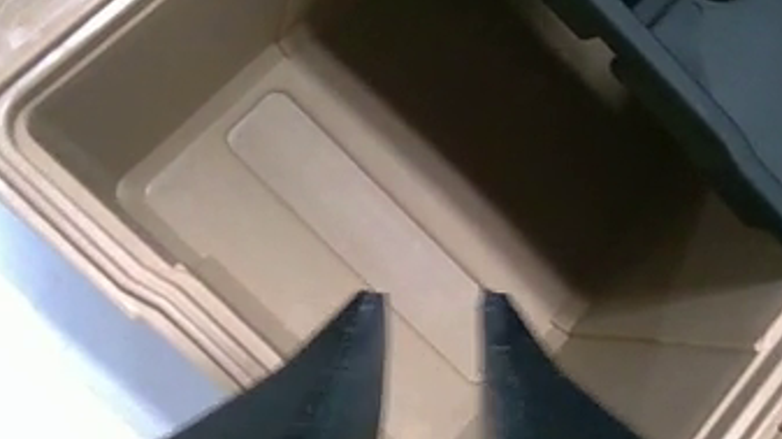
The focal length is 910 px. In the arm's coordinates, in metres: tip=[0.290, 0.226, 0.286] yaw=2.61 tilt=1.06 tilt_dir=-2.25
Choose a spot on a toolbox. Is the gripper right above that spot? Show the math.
Toolbox: at (279, 101)
Spot straight below the gripper: (296, 339)
Offset right in the picture ≈ -0.011 m
Offset up in the picture ≈ 0.108 m
Picture right, in the arm's axes = (cos(yaw), sin(yaw)) = (cos(2.61), sin(2.61)) = (-0.862, 0.507)
Picture up, in the arm's axes = (-sin(yaw), cos(yaw)) = (-0.507, -0.862)
Move = offset right · picture right + offset up · picture up = -0.011 · (-0.862, 0.507) + 0.108 · (-0.507, -0.862) = (-0.045, -0.099) m
Goal = tip + move = (0.290, 0.226) + (-0.045, -0.099) = (0.245, 0.127) m
Distance to move = √((-0.045)² + (-0.099)²) = 0.109 m
Lined up (within 0.02 m)? 0.109 ≥ 0.02, so no
